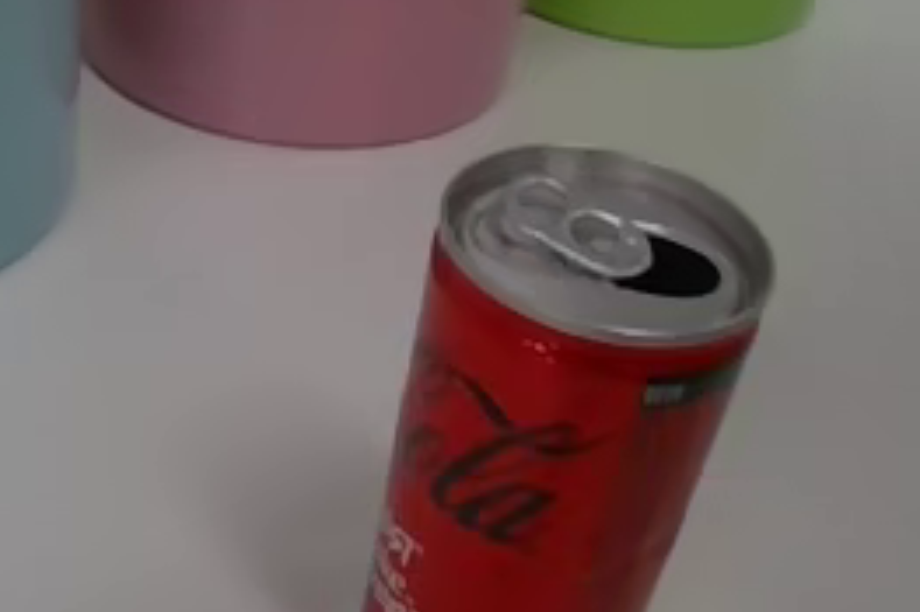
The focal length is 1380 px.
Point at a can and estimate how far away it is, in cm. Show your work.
Position in the image: (557, 452)
Edges: (399, 416), (695, 484)
Apparent size = sqrt((695 - 399)**2 + (484 - 416)**2) = 304 px
Physical size ~ 5.0 cm
Distance from the camera = focal length * physical size / apparent size = 1380 * 5.0 / 304 = 22.7 cm
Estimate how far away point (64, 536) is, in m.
0.296
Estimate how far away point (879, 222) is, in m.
0.434
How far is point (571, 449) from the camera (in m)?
0.210
